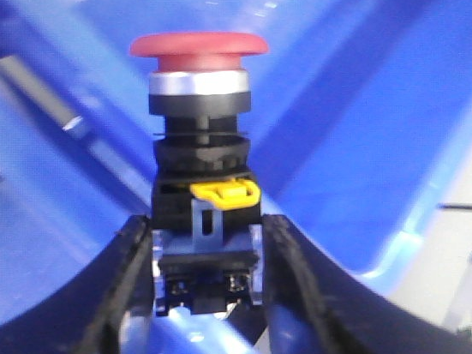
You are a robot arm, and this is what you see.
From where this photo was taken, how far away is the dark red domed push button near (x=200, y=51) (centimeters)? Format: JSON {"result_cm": 10.7}
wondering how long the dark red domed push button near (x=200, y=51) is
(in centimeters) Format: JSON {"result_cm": 3.7}
